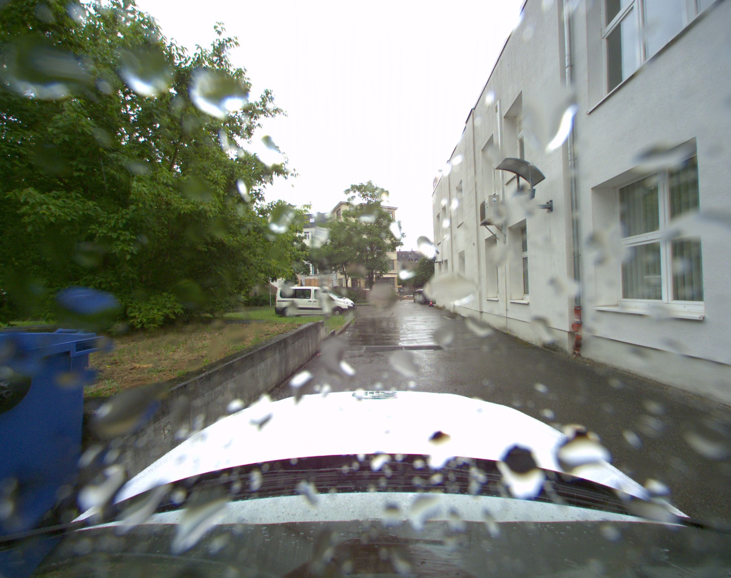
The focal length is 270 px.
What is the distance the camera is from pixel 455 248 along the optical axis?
14926 millimetres

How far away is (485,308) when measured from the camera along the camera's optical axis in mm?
10809

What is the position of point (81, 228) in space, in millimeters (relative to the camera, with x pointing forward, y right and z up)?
(4271, -4515, 910)

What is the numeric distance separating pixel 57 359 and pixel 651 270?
7.57 meters

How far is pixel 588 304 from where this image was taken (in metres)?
5.45

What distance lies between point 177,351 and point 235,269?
130 inches

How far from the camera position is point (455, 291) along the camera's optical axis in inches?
605

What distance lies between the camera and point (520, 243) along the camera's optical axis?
8.58 metres

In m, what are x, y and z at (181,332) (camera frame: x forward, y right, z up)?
(5.74, -3.97, -0.92)

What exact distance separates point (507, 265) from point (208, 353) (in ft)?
27.5

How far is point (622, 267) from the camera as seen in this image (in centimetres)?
531

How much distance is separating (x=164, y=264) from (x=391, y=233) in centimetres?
2995

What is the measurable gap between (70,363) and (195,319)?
754 cm

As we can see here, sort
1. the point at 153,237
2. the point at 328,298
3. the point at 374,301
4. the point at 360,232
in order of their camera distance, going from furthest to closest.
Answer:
the point at 360,232, the point at 374,301, the point at 328,298, the point at 153,237

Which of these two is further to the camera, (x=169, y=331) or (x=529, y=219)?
(x=529, y=219)

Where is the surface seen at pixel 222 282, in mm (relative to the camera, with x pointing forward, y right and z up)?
(7171, -3886, 131)

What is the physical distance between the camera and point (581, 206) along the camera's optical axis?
5523mm

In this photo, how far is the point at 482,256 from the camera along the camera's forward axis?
10866 millimetres

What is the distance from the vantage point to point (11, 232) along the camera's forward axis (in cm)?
471

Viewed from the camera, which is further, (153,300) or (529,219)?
(529,219)

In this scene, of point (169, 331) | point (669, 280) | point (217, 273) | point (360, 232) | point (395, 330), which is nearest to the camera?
point (669, 280)

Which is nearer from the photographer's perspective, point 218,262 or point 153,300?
point 153,300

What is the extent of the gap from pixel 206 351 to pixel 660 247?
278 inches
